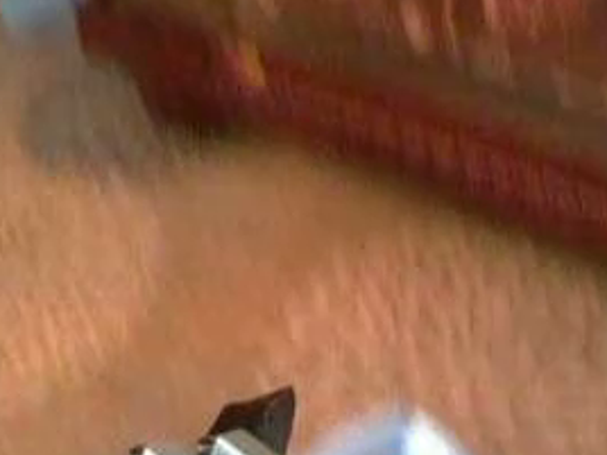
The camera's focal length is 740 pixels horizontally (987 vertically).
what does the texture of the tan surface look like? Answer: It's blurry, with streaky lighter and darker brown patches.
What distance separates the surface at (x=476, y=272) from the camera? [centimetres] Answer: 91.4cm, roughly.
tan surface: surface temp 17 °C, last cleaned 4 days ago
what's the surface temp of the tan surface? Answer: 17 °C
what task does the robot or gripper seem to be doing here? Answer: Unclear, maybe moving over a floor
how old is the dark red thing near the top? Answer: The photo can't show its age, so I can't tell.
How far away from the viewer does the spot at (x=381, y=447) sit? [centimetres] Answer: About 46.2cm from the camera.
